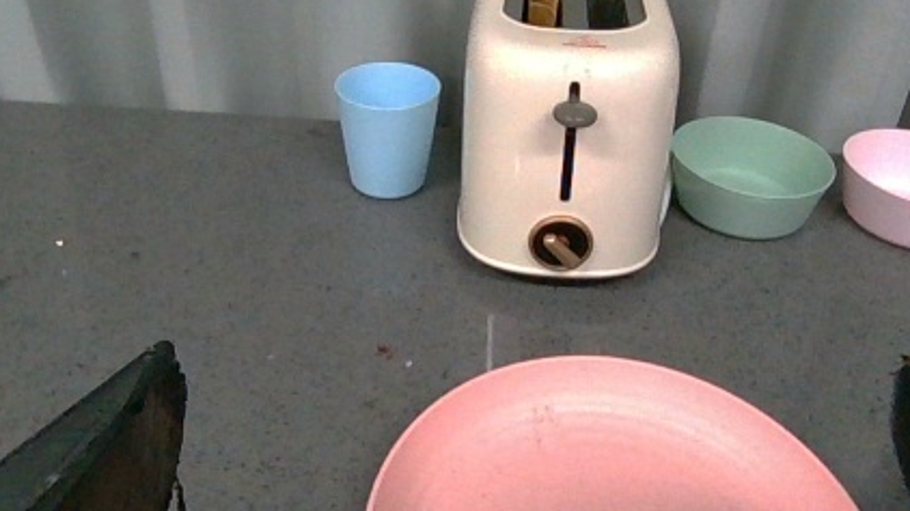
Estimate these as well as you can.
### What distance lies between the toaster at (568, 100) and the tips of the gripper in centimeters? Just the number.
39.9

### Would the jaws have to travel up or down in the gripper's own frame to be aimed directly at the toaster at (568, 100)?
down

